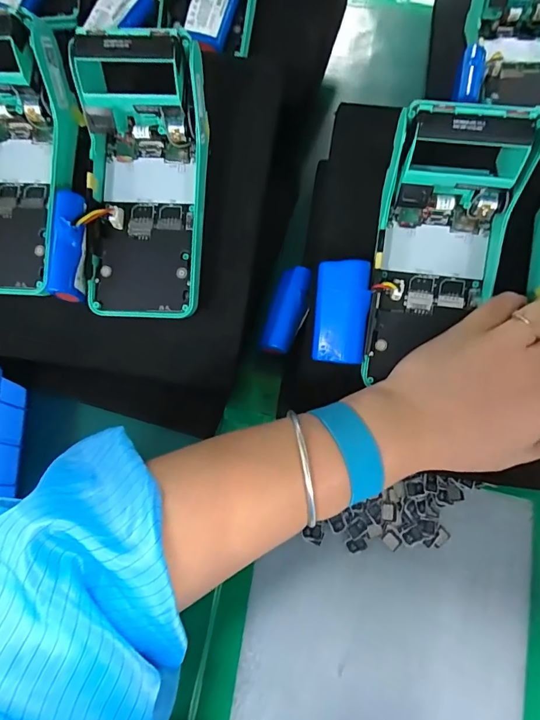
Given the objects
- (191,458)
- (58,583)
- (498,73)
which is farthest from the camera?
(498,73)

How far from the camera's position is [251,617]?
289mm

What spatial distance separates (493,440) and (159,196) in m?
0.270

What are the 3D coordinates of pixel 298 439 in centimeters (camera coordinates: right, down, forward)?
(1.5, 4.2, 21.5)

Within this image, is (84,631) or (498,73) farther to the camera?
(498,73)

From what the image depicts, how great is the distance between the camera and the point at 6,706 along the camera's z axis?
0.469 ft

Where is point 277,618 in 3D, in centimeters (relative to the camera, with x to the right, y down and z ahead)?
(0.6, 18.4, 28.9)

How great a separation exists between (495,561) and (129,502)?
0.269m

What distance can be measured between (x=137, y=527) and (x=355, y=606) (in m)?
0.201

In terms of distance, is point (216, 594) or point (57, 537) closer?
point (57, 537)

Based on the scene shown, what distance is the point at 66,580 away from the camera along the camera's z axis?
154 mm

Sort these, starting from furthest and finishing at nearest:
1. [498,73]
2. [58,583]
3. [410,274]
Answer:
[498,73] → [410,274] → [58,583]

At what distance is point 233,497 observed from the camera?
19.6cm

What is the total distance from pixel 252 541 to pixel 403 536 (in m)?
0.149

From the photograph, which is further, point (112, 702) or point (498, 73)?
point (498, 73)

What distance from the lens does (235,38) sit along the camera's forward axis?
1.145 ft

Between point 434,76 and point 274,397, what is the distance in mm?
377

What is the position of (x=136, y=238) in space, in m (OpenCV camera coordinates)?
(-0.093, -0.085, 0.285)

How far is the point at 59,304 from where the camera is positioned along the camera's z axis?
13.18 inches

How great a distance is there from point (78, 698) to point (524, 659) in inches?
11.30

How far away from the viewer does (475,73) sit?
14.48 inches

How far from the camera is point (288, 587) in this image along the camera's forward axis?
294mm

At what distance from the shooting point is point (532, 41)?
41.0cm
